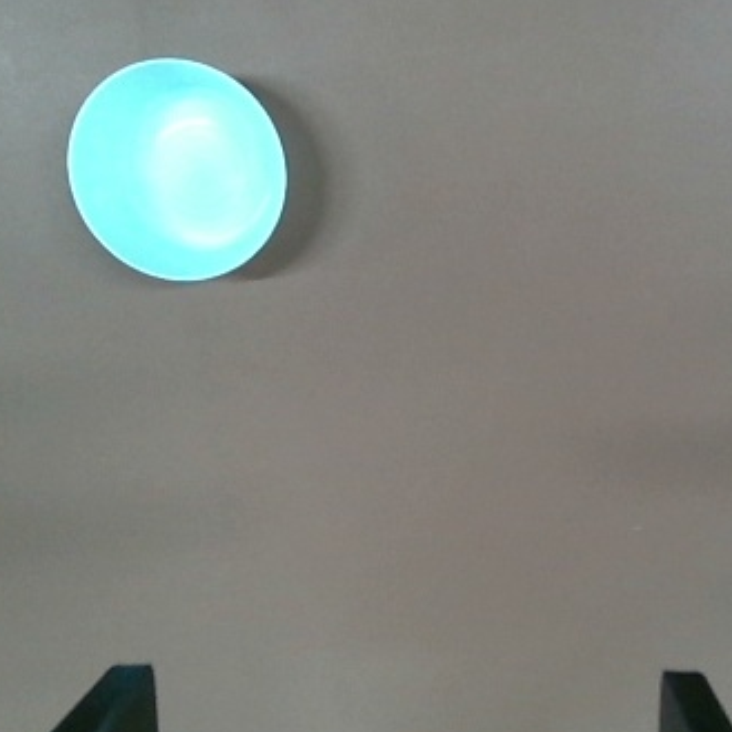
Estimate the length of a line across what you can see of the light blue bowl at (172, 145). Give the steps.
True size ≈ 12.0 cm
Edges: (96, 88), (258, 250)
Apparent size = √((258 - 96)² + (250 - 88)²) = 229 px
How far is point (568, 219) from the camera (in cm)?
52.0
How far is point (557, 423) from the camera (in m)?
0.55
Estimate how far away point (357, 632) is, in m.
0.59
